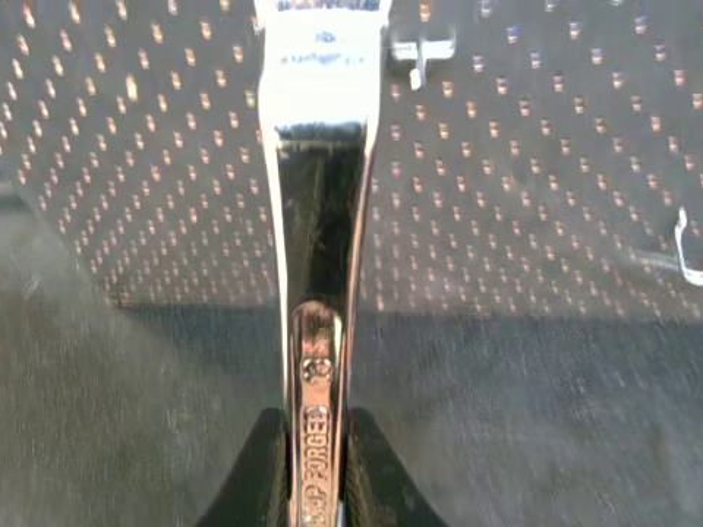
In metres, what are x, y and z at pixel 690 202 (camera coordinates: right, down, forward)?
(0.193, -0.035, 0.291)

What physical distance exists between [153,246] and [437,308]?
23.5 centimetres

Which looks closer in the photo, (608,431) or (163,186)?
(163,186)

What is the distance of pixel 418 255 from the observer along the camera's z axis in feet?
1.135

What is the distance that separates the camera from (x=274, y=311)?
417 mm

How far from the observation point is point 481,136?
264 millimetres

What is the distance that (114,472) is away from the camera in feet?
1.135

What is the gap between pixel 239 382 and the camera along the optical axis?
381mm

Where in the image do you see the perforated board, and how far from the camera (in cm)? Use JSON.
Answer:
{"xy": [548, 163], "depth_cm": 27.5}

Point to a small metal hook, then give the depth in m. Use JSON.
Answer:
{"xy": [423, 54], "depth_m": 0.229}

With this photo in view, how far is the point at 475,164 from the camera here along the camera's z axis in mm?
279

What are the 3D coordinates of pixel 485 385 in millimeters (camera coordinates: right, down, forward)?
(100, 92, 368)

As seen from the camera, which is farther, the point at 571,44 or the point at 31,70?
the point at 31,70

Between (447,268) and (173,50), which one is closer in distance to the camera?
(173,50)

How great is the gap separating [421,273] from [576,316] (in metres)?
0.133

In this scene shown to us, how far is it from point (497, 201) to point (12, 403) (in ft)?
1.386

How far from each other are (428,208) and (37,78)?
24.3 cm

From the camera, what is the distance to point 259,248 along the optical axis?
353 mm

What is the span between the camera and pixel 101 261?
0.384 m
